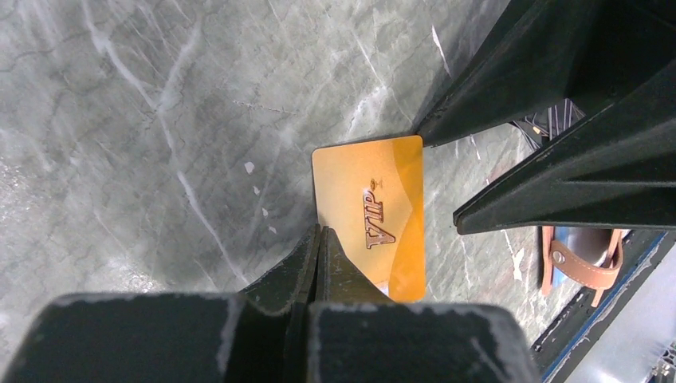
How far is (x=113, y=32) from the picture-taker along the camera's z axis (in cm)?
9.8

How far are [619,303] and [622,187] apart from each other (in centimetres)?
38.2

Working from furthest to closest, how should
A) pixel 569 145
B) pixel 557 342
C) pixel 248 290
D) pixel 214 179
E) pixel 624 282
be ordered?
pixel 624 282 > pixel 557 342 > pixel 214 179 > pixel 569 145 > pixel 248 290

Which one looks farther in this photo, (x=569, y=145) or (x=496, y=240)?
(x=496, y=240)

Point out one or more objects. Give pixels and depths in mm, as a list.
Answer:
- card holder (586, 264): 232 mm

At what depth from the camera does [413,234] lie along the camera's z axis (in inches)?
6.89

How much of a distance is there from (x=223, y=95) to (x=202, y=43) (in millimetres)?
17

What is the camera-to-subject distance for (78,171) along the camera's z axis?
4.14 inches

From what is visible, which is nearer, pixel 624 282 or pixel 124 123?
pixel 124 123

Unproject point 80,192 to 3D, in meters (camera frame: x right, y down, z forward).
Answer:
(-0.081, 0.000, 0.107)

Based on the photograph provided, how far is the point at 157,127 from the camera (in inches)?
4.40

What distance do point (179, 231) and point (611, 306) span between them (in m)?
0.466

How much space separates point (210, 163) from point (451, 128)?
0.351ft

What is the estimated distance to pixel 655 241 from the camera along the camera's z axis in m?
0.399

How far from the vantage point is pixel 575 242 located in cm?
24.8

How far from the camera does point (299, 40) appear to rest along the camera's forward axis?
12.5 cm

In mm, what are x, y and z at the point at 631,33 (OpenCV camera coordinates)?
(110, -60, 127)

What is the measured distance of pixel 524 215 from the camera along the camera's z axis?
0.415 ft
